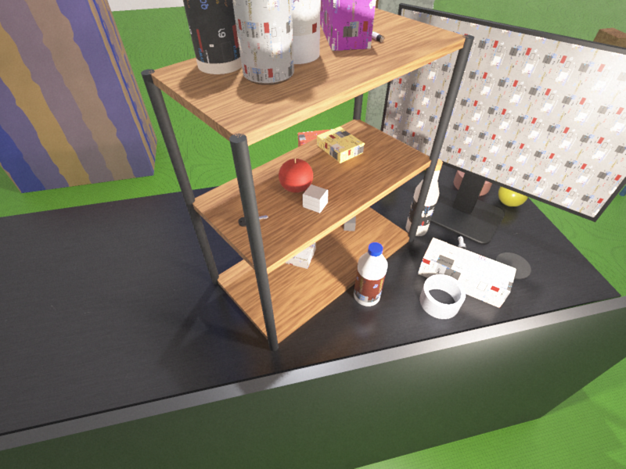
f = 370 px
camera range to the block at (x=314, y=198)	688 mm.
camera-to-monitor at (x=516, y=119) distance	841 mm.
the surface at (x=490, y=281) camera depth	848 mm.
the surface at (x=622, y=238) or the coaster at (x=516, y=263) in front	The coaster at (x=516, y=263).
